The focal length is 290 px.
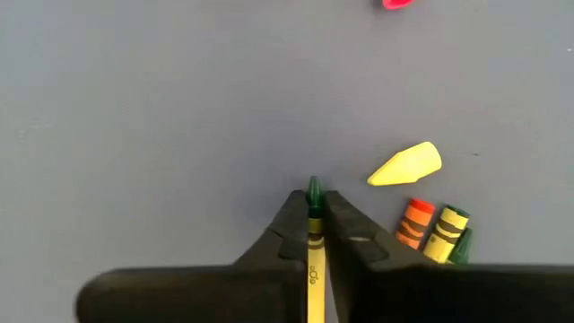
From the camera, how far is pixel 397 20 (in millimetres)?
91

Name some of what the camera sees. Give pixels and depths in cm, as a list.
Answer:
- yellow-green stub (446, 235): 10.3 cm
- orange stub (417, 222): 10.1 cm

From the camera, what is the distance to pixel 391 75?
0.311 ft

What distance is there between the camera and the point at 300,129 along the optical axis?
0.318ft

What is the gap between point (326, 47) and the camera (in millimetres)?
92

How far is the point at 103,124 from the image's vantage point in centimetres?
9.4

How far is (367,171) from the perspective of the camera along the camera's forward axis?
0.101 m

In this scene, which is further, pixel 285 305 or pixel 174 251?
pixel 174 251

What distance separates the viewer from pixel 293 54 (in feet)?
0.302

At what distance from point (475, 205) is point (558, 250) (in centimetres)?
4.0

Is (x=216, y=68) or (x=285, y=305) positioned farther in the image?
(x=216, y=68)

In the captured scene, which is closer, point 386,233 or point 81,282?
point 386,233

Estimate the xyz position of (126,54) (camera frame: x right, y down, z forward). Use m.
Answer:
(-0.050, -0.033, 0.090)

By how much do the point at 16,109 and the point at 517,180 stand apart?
0.561 feet

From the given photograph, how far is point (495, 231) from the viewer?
108 mm

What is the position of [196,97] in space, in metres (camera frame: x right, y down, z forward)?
(-0.029, -0.020, 0.093)

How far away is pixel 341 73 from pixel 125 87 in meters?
0.069

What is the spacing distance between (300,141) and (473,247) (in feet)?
0.253
